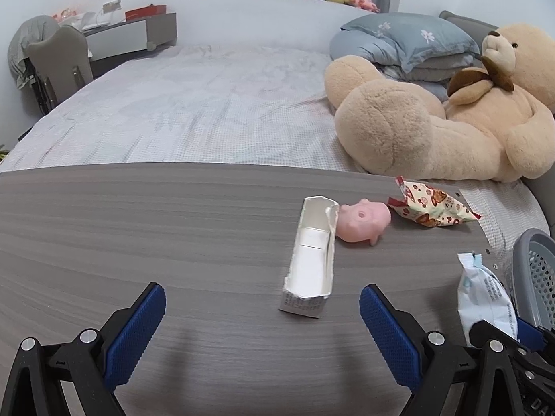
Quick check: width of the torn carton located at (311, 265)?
~2.7 cm.
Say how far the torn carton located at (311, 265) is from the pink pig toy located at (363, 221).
~6.9 cm.
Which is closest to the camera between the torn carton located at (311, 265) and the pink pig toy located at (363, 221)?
The torn carton.
